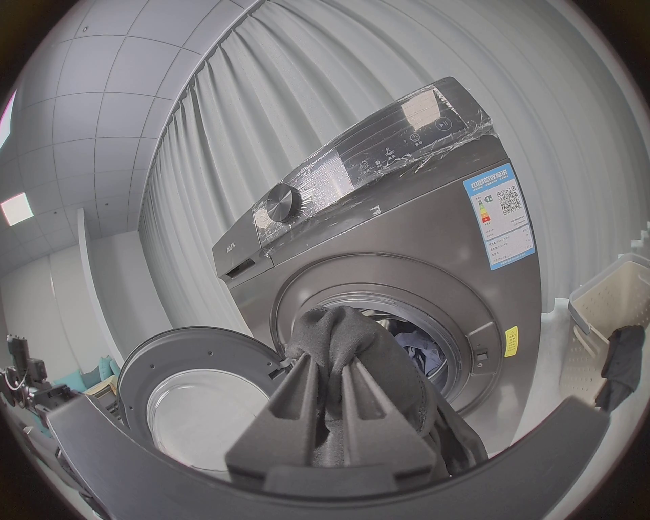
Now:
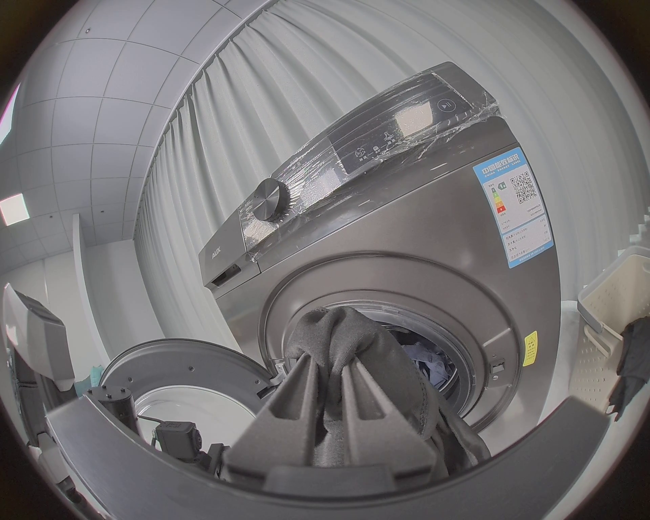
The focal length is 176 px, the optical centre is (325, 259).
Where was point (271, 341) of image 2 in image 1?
[281, 327]
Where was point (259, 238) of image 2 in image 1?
[273, 237]
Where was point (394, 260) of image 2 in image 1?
[391, 259]
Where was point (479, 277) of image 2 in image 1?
[463, 276]
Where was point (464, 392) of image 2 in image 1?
[452, 377]
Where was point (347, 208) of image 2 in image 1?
[352, 214]
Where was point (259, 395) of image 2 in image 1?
[270, 376]
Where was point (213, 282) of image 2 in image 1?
[228, 274]
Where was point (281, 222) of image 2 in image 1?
[293, 224]
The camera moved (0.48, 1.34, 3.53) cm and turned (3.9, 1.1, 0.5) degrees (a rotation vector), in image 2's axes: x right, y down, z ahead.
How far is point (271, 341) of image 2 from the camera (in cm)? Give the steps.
Match in image 1: (281, 327)
Lens distortion: too large to triangulate
Depth by eye ≈ 32.7 cm
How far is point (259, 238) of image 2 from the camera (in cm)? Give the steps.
Match in image 1: (273, 237)
Lens distortion: small
Corrected for the turn = (273, 237) rotated by (-3.9, -1.1, -0.5) degrees = (269, 249)
Shift in y = 249 - 238 = 11 px
Pixels from centre = 249 - 259 = -10 px
Depth = (focal length × move down - pixels from centre × move ahead) / shift = (176 × 1.34 - (-10) × 3.53) / 11 = (235.84 - (-35.3)) / 11 = 271.14 / 11 = 24.6 cm
